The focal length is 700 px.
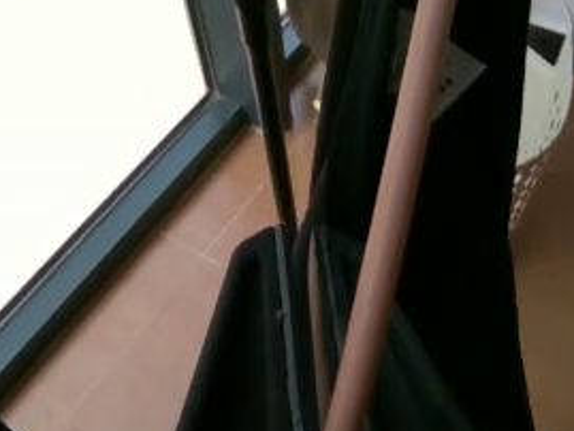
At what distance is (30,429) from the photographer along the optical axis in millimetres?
1223

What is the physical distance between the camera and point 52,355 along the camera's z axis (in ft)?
4.313

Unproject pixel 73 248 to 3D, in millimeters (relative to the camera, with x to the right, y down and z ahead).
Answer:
(-446, 68, 1424)

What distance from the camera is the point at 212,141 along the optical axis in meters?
1.572

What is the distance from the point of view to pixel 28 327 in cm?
131.3

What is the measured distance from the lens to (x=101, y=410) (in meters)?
1.229

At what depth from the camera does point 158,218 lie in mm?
1499

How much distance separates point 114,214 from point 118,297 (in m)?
0.191

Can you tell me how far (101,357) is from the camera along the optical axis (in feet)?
4.259

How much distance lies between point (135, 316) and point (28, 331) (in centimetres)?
20.7

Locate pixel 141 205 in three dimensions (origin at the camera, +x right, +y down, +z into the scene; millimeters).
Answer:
(-311, -20, 1473)

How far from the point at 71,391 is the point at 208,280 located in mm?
338

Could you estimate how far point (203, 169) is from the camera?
5.149 feet

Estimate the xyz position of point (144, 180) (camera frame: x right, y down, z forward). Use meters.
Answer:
(-0.316, -0.076, 1.524)

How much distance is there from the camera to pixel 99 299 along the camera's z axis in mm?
1386
